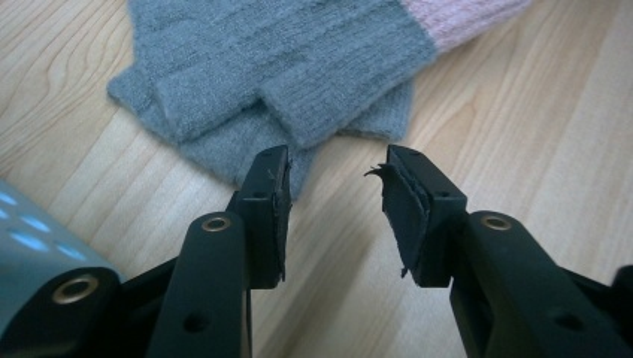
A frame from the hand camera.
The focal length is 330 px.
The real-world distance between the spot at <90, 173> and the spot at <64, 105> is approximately 4 cm.
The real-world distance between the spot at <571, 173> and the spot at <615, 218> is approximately 2 cm.
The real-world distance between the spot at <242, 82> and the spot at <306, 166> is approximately 4 cm.
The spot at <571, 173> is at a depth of 13 cm.
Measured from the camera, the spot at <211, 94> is 12 cm away.
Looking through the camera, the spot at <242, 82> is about 12 cm away.
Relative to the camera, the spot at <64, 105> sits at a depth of 13 cm.
